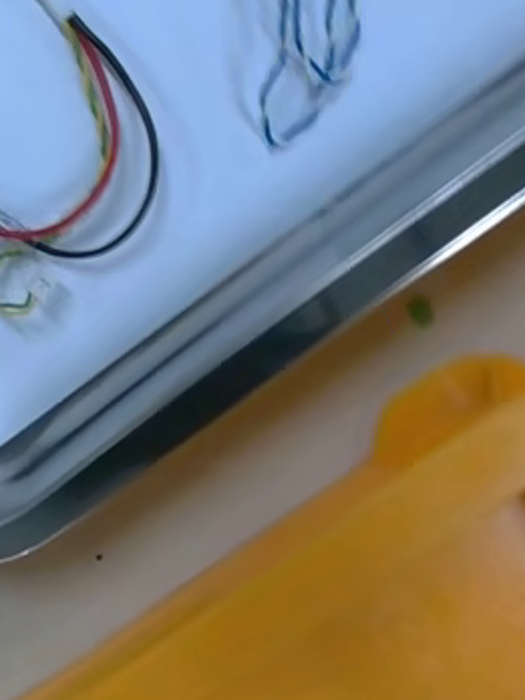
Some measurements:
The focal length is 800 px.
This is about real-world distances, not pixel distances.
Straight-line distance, the spot at pixel [145, 359] to the spot at pixel [503, 620]: 12.6 centimetres.
From the viewpoint of this photo, the spot at pixel [244, 507] is 22.0 centimetres away.
The estimated depth of the spot at pixel [503, 620] from the camera is 22.7 centimetres.
